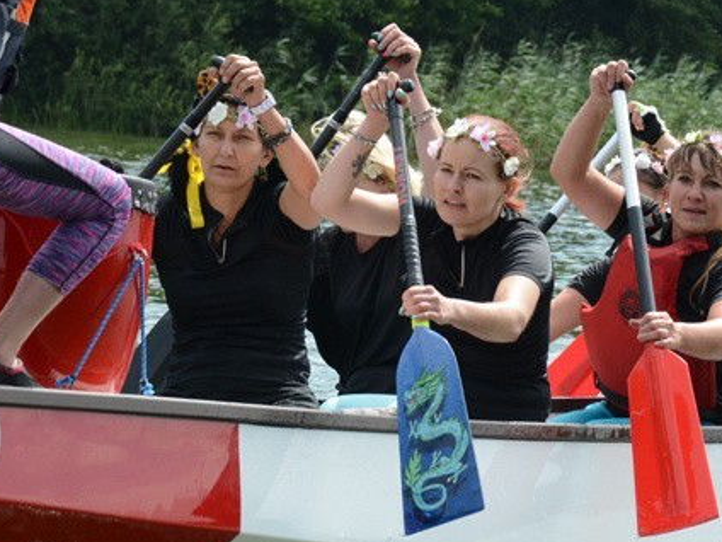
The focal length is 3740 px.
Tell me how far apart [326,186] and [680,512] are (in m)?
1.10

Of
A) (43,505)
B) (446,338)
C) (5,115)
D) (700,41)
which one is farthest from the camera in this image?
(700,41)

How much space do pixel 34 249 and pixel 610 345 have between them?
199cm

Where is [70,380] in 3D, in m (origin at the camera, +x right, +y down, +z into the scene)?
(-0.65, 0.25, 8.47)

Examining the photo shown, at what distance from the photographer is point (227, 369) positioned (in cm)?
877

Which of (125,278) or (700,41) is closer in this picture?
(125,278)

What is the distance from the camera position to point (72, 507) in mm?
7661

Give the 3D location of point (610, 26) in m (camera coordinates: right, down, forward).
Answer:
(3.77, -3.70, 56.50)

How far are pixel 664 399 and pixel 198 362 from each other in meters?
1.11

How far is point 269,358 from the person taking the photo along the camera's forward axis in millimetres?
8798

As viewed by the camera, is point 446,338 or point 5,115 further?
point 5,115

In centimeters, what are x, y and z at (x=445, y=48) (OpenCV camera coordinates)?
(99, -262, 4410)

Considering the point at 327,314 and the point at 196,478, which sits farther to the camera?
the point at 327,314

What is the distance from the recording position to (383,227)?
903cm

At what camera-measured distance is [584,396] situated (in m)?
11.9

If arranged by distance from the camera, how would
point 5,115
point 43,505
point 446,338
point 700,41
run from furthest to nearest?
point 700,41
point 5,115
point 446,338
point 43,505

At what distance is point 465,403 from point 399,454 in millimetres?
390

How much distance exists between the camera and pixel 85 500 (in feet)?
25.2

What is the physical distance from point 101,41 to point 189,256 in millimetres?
36426

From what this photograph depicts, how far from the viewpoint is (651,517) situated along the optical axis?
8.59 meters

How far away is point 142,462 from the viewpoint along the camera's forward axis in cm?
773

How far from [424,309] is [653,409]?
890 millimetres

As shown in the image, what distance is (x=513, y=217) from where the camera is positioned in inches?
348
